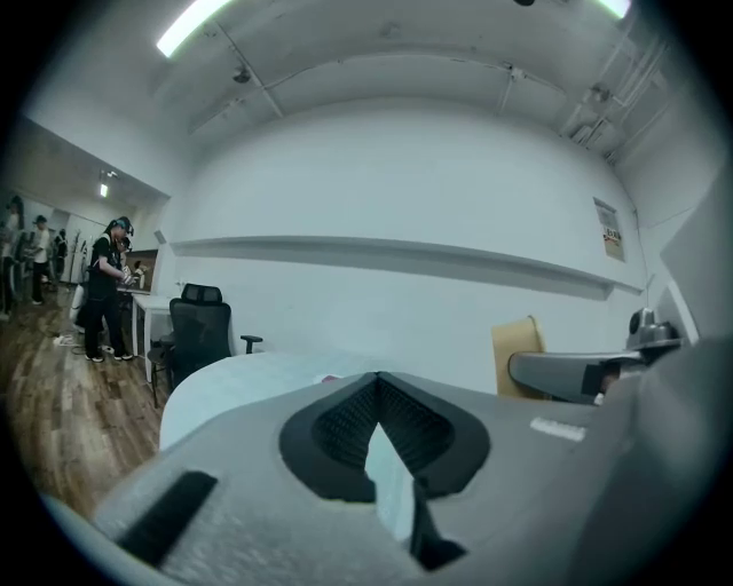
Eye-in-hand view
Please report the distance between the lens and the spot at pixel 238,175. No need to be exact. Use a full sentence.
The spot at pixel 238,175 lies at roughly 1301 millimeters from the camera.
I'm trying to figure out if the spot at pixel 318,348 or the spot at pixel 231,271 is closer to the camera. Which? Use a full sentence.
Comparing the spot at pixel 318,348 and the spot at pixel 231,271, the smaller distance from the camera belongs to the spot at pixel 318,348.
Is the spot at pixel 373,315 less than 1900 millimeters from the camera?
yes
